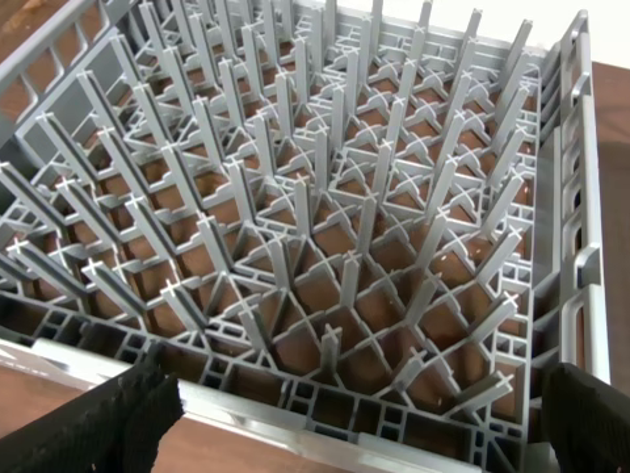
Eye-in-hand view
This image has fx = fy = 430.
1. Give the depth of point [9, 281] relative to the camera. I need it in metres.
~0.360m
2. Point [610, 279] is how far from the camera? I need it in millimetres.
~364mm
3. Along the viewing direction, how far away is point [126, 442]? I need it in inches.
~3.4in
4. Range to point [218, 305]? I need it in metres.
~0.352m
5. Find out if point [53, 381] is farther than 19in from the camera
no
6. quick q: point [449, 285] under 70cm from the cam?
yes
